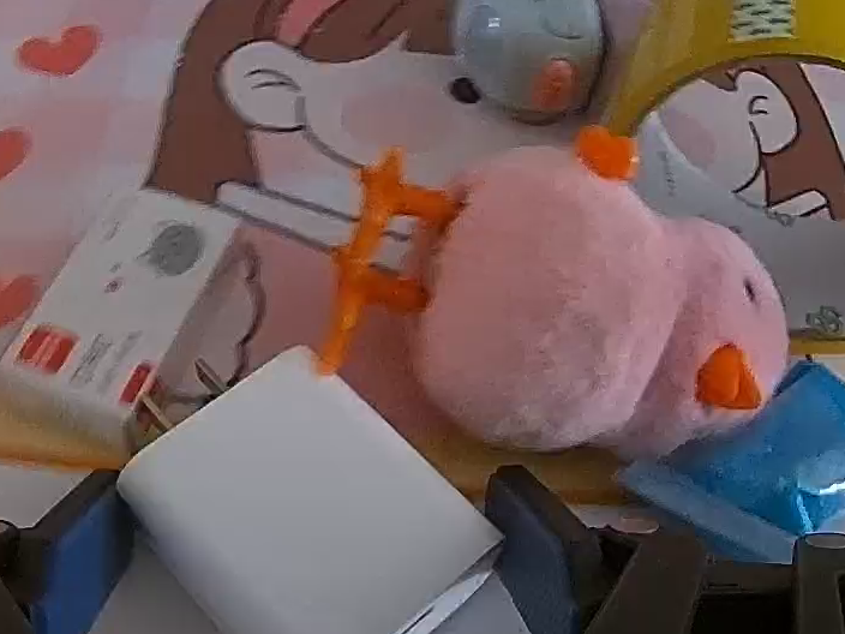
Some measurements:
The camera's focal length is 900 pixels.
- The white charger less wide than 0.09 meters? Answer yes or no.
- yes
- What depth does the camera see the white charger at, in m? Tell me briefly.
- Its depth is about 0.129 meters.
